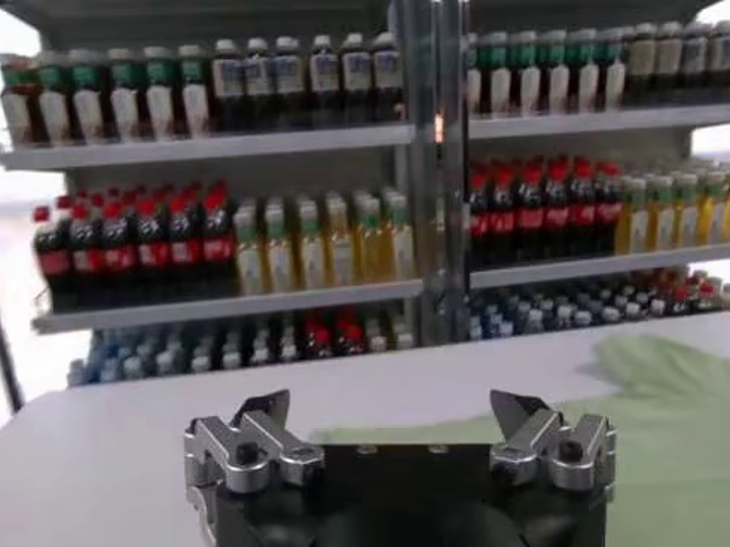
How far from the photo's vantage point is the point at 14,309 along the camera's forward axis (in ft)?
5.45

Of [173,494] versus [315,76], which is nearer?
[173,494]

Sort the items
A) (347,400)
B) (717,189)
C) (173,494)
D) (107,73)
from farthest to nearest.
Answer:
(717,189), (107,73), (347,400), (173,494)

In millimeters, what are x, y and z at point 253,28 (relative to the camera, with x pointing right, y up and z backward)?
(-296, 646, -1292)

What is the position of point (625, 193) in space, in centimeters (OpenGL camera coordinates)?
(67.2, 20.5, -125.4)

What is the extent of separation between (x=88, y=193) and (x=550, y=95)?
1.19 m

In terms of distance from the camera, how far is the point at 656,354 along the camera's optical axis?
0.58 metres

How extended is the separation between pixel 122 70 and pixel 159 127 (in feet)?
0.43

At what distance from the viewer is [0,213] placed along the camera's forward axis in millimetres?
1583

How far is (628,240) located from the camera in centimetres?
127.0

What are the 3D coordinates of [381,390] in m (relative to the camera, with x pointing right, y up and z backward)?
(0.019, -0.136, -0.567)

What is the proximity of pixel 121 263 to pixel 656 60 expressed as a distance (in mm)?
1364

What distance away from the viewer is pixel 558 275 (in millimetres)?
1233

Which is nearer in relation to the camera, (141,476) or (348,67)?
(141,476)

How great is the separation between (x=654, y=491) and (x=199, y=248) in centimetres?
98.0

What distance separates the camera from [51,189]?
1569mm

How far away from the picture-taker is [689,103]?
1.24 metres

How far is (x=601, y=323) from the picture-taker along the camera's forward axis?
1.32 metres

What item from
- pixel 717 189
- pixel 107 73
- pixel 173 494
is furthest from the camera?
pixel 717 189

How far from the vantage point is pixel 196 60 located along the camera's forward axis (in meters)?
1.04

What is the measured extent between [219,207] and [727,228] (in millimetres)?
1315

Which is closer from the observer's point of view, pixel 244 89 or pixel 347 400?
pixel 347 400

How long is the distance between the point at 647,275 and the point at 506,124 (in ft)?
2.33
